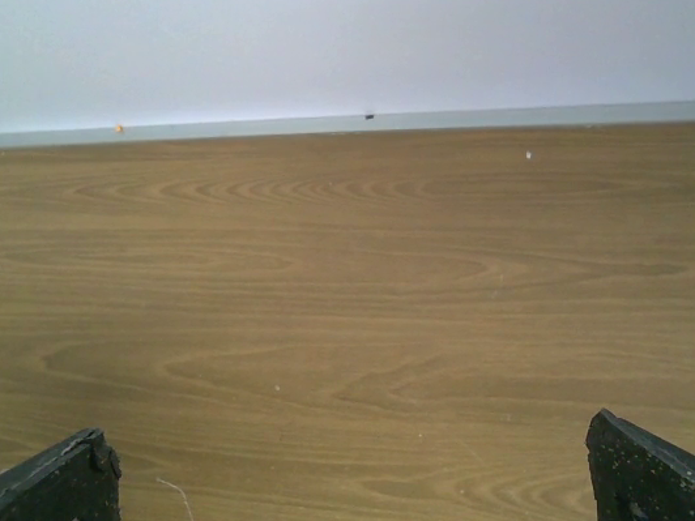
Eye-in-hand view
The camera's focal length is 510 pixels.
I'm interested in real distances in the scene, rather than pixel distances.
Report the point-to-point distance between the point at (231,171) and the point at (51,137).
241 millimeters
From this vantage point, how far off is the point at (273,372)?
375 millimeters
How far into the scene is the point at (129,269), counting from the camera?
442 millimeters
Give the depth of the point at (448,81) relative to the camera.
459 millimeters
Tell me the distance between the point at (129,269) and the point at (273,372).
168 millimeters
